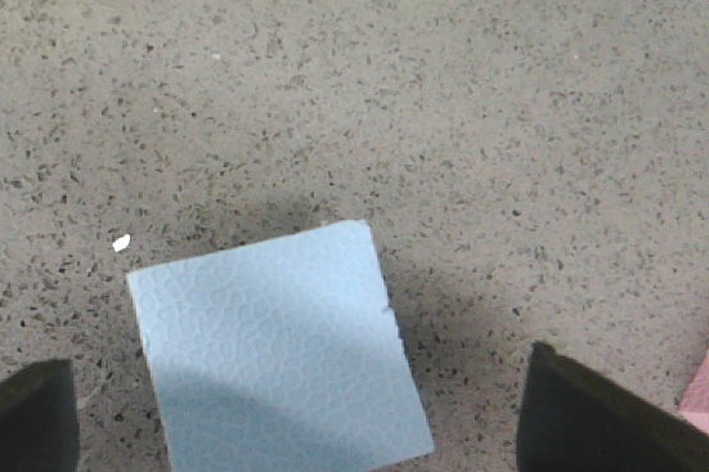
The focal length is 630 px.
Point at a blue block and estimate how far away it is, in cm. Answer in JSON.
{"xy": [281, 377], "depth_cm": 14.5}
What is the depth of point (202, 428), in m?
0.140
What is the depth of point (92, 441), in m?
0.191
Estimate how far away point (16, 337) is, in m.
0.193
